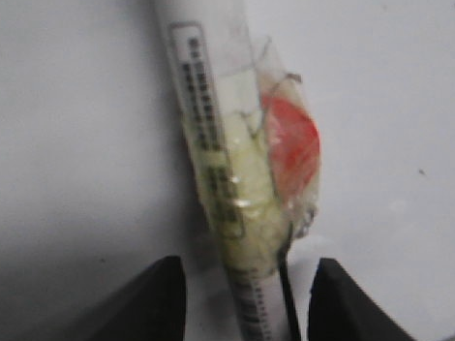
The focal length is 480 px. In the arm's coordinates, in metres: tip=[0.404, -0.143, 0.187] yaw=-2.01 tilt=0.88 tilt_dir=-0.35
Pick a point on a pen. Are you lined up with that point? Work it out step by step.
Pen: pixel (205, 59)
Going straight down, the gripper lands at: (247, 291)
Offset right in the picture ≈ -0.004 m
Offset up in the picture ≈ 0.028 m
Picture right, in the arm's axes = (cos(yaw), sin(yaw)) = (cos(-2.01), sin(-2.01)) = (-0.425, -0.905)
Picture up, in the arm's axes = (-sin(yaw), cos(yaw)) = (0.905, -0.425)
Move = offset right * picture right + offset up * picture up = -0.004 * (-0.425, -0.905) + 0.028 * (0.905, -0.425) = (0.027, -0.008) m
Target = tip + move = (0.404, -0.143) + (0.027, -0.008) = (0.431, -0.151) m
Length of the move = sqrt(0.027^2 + (-0.008)^2) = 0.028 m
Lined up (within 0.02 m)? 0.028 >= 0.02, so no
